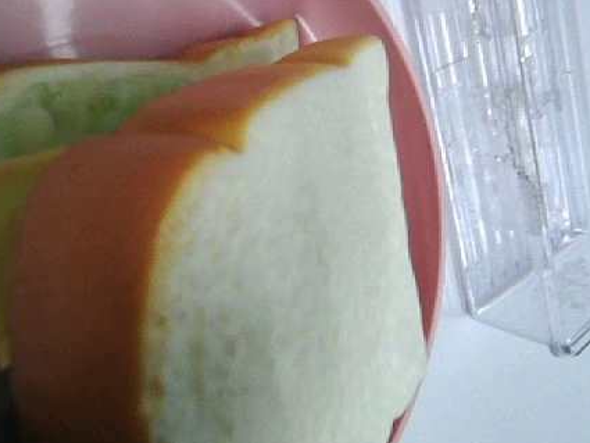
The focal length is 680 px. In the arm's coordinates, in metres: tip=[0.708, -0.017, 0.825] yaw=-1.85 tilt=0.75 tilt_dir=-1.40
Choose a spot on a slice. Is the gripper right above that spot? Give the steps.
Slice: pixel (218, 340)
Going straight down, the gripper lands at: (348, 366)
Offset right in the image: about -0.034 m
Offset up in the image: about 0.014 m
Image right, in the arm's axes = (cos(yaw), sin(yaw)) = (cos(-1.85), sin(-1.85)) = (-0.276, -0.961)
Image up, in the arm's axes = (-sin(yaw), cos(yaw)) = (0.961, -0.276)
Move = offset right * image right + offset up * image up = -0.034 * (-0.276, -0.961) + 0.014 * (0.961, -0.276) = (0.023, 0.029) m
Target = tip + move = (0.708, -0.017) + (0.023, 0.029) = (0.731, 0.012) m
Length of the move = sqrt(0.023^2 + 0.029^2) = 0.037 m
Lined up (within 0.02 m)? 0.037 >= 0.02, so no
